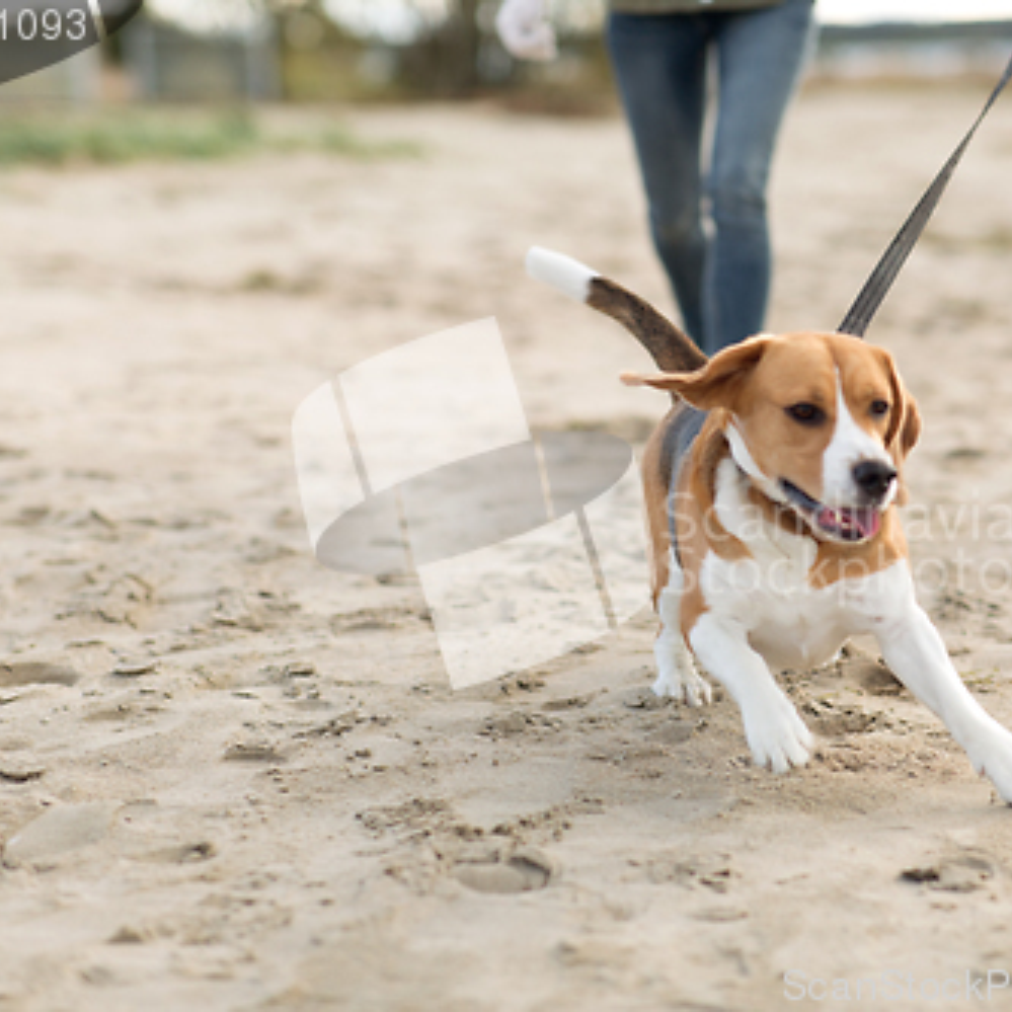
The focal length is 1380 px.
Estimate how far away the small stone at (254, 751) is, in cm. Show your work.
Edges: (225, 751), (286, 754)
Actual size ≈ 10.6 cm
Apparent size = √((286 − 225)² + (754 − 751)²) = 61 px
Distance from the camera = focal length × actual size / apparent size = 1380 × 10.6 / 61 = 239.8 cm
